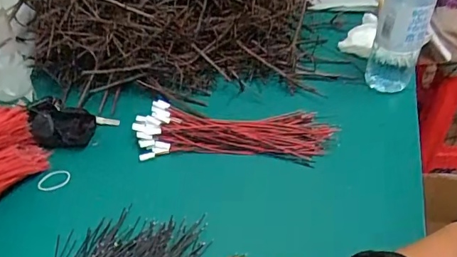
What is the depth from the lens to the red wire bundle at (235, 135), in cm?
60.4
